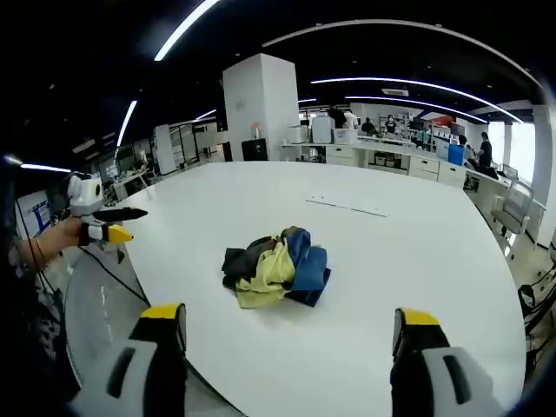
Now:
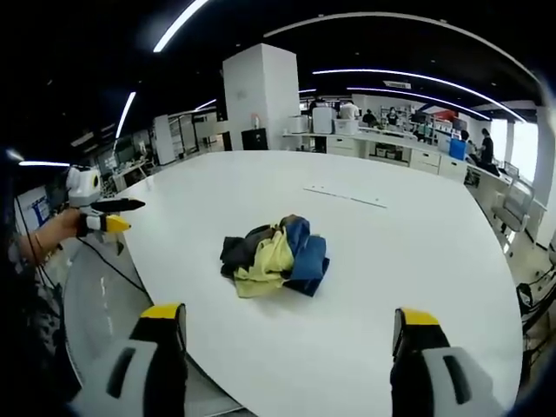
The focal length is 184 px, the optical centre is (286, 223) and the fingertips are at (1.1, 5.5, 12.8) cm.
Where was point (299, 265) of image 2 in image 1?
[300, 276]
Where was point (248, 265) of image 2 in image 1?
[250, 276]
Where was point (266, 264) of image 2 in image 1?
[267, 275]
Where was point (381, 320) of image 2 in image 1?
[383, 327]
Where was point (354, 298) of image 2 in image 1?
[356, 307]
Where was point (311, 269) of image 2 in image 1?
[312, 280]
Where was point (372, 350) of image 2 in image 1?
[373, 355]
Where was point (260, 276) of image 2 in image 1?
[261, 287]
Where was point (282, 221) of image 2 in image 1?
[283, 233]
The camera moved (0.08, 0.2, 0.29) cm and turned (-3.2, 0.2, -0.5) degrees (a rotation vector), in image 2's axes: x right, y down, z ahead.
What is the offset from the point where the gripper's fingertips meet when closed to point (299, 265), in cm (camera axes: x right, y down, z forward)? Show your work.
Same point in image 1: (300, 276)
Lens distortion: small
With the camera's turn undone = (300, 276) rotated by (3.2, -0.2, 0.5) degrees = (299, 265)
Parallax in x = 299 − 299 = 0 px, too small to triangulate
Depth ≈ 25.8 cm
Right of the camera ≈ 1.8 cm
Down from the camera ≈ 6.1 cm
Offset = (right, down, depth) − fingertips = (1.8, 6.1, 25.8) − (1.1, 5.5, 12.8) = (0.7, 0.6, 13.0) cm
Between the fingers? no
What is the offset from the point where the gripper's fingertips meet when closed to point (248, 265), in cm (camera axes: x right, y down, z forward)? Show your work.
Same point in image 1: (250, 276)
Lens distortion: small
With the camera's turn undone = (250, 276) rotated by (3.2, -0.2, 0.5) degrees = (249, 265)
Parallax in x = 249 − 248 = 1 px, too small to triangulate
Depth ≈ 28.5 cm
Right of the camera ≈ -6.0 cm
Down from the camera ≈ 6.8 cm
Offset = (right, down, depth) − fingertips = (-6.0, 6.8, 28.5) − (1.1, 5.5, 12.8) = (-7.1, 1.3, 15.7) cm
Between the fingers? no
